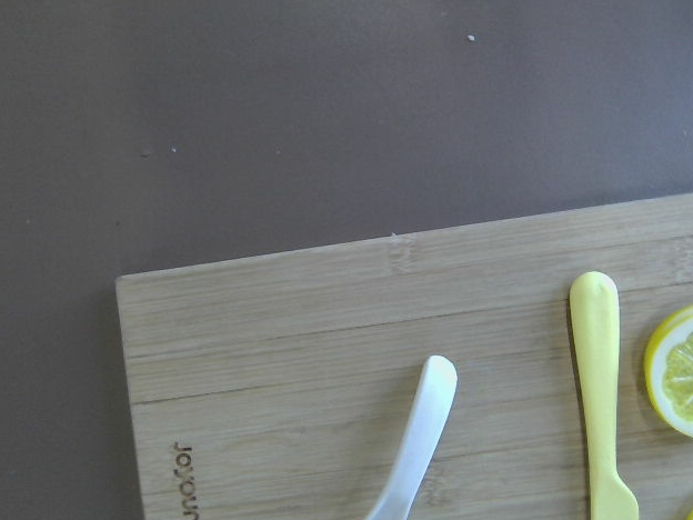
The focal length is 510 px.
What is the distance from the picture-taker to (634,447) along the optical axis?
0.242 m

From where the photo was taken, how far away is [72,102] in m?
0.274

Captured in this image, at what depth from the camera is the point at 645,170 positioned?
260 millimetres

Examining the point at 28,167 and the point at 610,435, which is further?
the point at 28,167

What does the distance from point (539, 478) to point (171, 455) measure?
17.8 cm

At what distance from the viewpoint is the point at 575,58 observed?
264 mm

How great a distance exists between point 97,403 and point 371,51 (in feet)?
0.765

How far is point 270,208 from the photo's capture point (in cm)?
26.8

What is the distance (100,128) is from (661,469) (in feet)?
1.075

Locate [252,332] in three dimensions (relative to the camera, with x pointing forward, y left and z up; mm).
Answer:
(252, 46, -36)

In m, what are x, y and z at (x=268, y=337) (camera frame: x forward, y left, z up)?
(0.251, 0.038, -0.038)

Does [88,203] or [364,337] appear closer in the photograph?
[364,337]

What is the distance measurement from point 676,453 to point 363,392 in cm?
15.0

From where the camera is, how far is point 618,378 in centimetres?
24.1

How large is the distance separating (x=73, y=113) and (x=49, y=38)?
4.4 centimetres

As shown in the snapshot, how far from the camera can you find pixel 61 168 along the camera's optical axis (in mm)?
273

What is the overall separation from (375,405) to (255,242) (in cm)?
10.2

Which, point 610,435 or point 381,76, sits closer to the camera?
point 610,435

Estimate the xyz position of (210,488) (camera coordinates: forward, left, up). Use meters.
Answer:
(0.251, 0.066, -0.111)

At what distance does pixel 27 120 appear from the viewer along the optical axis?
0.275 m

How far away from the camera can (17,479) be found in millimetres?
268
